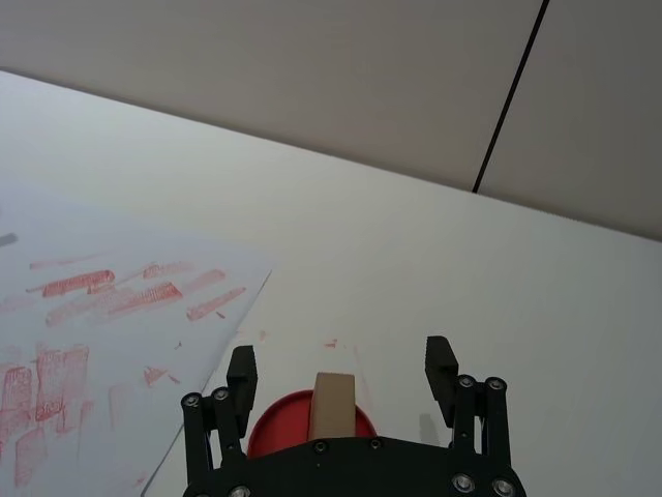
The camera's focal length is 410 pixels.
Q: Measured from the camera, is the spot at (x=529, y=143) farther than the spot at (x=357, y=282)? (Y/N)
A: Y
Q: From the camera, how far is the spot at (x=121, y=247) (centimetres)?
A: 29.7
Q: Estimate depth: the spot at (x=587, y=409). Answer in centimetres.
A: 24.8
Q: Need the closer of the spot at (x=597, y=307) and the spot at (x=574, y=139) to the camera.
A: spot at (x=597, y=307)
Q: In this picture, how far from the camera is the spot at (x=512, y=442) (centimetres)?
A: 22.5
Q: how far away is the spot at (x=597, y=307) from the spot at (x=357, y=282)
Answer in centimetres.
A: 19.0
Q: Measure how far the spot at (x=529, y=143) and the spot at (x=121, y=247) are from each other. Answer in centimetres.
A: 36.8
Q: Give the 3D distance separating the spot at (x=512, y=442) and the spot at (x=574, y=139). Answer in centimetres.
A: 28.5
